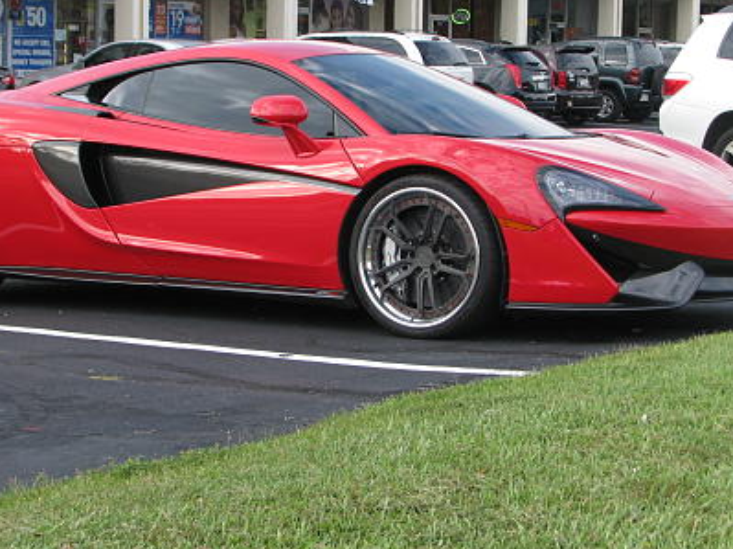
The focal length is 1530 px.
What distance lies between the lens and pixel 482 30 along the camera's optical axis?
148 ft

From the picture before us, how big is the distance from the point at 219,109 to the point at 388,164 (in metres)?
1.04

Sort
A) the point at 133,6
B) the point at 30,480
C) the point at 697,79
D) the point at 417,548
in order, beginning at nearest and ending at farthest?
the point at 417,548, the point at 30,480, the point at 697,79, the point at 133,6

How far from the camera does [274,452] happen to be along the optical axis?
4.44m

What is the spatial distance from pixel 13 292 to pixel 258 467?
15.4ft

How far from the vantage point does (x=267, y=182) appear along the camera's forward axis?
7204 millimetres

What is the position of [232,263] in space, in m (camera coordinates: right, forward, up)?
(-0.64, 7.28, 0.05)

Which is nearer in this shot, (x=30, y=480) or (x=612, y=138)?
(x=30, y=480)

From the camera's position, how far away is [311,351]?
21.9 ft

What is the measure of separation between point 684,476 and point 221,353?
3.18 metres

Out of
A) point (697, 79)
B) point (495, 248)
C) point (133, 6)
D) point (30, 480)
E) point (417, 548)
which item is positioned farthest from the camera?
point (133, 6)

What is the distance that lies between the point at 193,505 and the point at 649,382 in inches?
76.6

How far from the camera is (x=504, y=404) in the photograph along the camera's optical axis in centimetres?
485

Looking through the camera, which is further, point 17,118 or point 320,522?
point 17,118

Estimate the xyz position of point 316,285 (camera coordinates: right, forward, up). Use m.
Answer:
(-0.23, 7.14, -0.05)

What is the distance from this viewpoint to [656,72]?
31521 mm

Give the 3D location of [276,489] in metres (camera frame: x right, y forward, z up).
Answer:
(-0.22, 3.78, -0.53)

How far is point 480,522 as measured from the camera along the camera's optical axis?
3.44 m

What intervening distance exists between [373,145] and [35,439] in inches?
99.9

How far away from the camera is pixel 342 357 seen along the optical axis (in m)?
6.55

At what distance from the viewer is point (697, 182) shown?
7.15m

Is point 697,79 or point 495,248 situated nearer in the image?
point 495,248

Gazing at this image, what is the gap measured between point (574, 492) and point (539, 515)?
21 centimetres
